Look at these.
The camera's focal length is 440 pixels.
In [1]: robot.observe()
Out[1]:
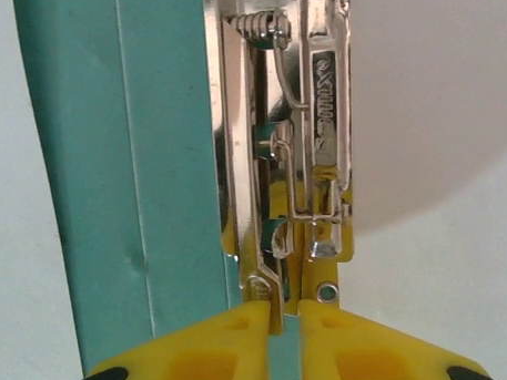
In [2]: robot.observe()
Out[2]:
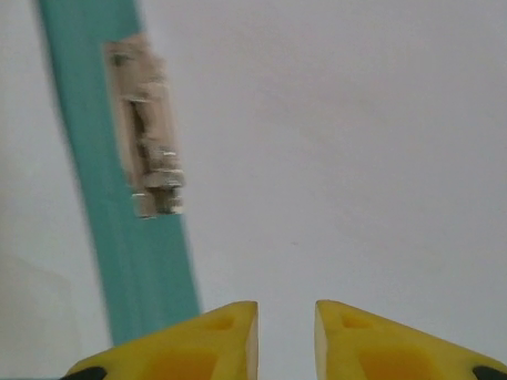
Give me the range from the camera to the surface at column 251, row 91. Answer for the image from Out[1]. Looks like 8.8 cm.
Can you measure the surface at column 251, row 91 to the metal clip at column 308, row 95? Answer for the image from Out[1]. It's about 1.2 cm.
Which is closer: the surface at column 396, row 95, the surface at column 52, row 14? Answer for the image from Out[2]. The surface at column 396, row 95, by the look of it.
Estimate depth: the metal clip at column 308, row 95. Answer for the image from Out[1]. 9.0 cm or so.
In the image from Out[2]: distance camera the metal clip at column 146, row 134 Depth: 24.3 cm.
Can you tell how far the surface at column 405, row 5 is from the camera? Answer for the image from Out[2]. Roughly 19.0 cm from the viewpoint.
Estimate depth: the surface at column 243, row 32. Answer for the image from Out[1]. Looks like 8.6 cm.
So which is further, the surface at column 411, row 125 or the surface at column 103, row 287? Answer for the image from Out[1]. The surface at column 103, row 287.
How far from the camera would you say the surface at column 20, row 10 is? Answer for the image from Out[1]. About 10.1 cm from the camera.
